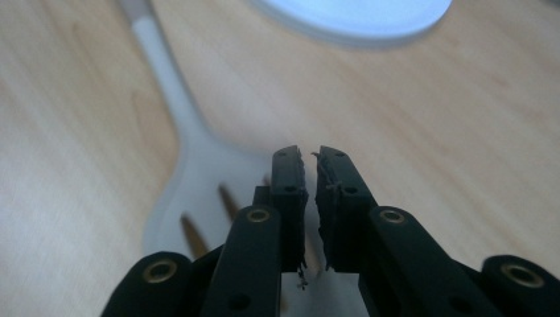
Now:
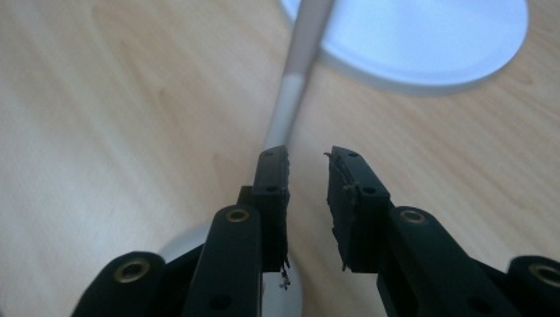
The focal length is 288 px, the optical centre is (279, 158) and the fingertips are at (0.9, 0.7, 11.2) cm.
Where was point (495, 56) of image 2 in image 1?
[426, 14]
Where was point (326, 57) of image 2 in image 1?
[260, 5]
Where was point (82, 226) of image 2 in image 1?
out of view
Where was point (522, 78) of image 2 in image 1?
[450, 37]
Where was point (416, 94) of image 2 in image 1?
[350, 44]
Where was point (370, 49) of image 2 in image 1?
out of view
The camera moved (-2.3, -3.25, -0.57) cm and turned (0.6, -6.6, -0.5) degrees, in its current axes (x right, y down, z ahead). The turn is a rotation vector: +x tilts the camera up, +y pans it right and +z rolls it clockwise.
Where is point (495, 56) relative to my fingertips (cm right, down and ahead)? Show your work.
In image 1: (426, 14)
Lens distortion: small
Without the rotation = (426, 14) rotated by (-0.6, 6.6, 0.5) degrees = (471, 9)
Parallax in y = 9 − 56 = -47 px
Pixels from centre = 9 − 158 = -149 px
Depth = (focal length × move down − pixels from centre × move ahead) / parallax = (288 × (-3.25) − (-149) × (-0.57)) / (-47) = (-936 − 84.93) / (-47) = -1020.93 / (-47) = 21.7 cm
Right of the camera ≈ 16.5 cm
Down from the camera ≈ -7.8 cm
From the fingertips = (right, down, depth) − fingertips = (16.5, -7.8, 21.7) − (0.9, 0.7, 11.2) = (15.6, -8.5, 10.5) cm
Between the fingers? no
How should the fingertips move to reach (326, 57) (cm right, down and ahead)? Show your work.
In image 1: (260, 5)
Lens distortion: small
Without the rotation = (260, 5) rotated by (-0.6, 6.6, 0.5) degrees = (295, 9)
Parallax in y = 9 − 57 = -48 px
Pixels from centre = 9 − 158 = -149 px
Depth = (focal length × move down − pixels from centre × move ahead) / parallax = (288 × (-3.25) − (-149) × (-0.57)) / (-48) = (-936 − 84.93) / (-48) = -1020.93 / (-48) = 21.3 cm
Right of the camera = (x − centre x) × depth / focal length = (326 − 279) × 21.3 / 288 = 3.5 cm
Down from the camera = (y − centre y) × depth / focal length = (57 − 158) × 21.3 / 288 = -7.5 cm
From the fingertips = (right, down, depth) − fingertips = (3.5, -7.5, 21.3) − (0.9, 0.7, 11.2) = (2.6, -8.2, 10.1) cm
Between the fingers? no
